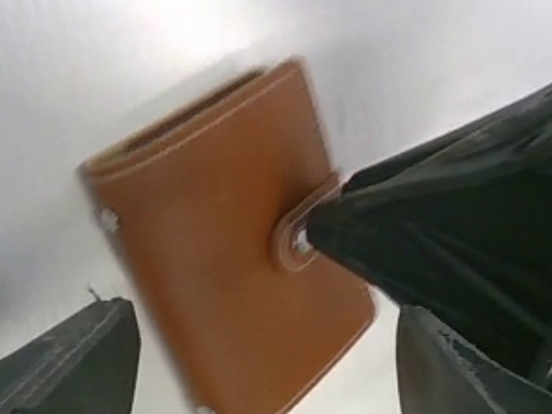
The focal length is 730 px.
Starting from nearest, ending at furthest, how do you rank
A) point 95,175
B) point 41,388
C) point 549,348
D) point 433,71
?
point 41,388 < point 549,348 < point 95,175 < point 433,71

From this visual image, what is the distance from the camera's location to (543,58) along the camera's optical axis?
1.165ft

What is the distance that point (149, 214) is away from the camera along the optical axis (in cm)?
20.2

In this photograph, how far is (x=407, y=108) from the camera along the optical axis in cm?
28.8

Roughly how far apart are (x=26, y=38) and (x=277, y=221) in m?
0.092

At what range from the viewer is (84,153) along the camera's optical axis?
197 millimetres

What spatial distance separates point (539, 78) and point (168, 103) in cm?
21.7

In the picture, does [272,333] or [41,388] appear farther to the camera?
[272,333]

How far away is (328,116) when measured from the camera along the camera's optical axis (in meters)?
0.258

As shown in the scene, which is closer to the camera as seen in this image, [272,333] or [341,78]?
[272,333]

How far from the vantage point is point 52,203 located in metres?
0.193

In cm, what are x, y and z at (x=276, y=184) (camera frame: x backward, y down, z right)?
(-22.8, -0.7, -0.1)

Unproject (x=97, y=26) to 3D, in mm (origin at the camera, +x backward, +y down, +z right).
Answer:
(-195, -48, -48)

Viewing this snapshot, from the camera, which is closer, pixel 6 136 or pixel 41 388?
pixel 41 388

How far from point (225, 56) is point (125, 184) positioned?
0.055 meters

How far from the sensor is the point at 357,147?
271mm

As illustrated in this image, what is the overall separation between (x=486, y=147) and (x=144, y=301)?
4.25 inches

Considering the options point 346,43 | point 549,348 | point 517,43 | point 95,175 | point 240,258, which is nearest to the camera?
point 549,348

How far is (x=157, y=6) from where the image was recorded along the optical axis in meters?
0.206

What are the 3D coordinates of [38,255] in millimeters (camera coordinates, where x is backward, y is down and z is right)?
(-192, 13, -64)

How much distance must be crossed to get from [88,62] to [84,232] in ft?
0.152

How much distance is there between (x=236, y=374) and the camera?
22.8cm
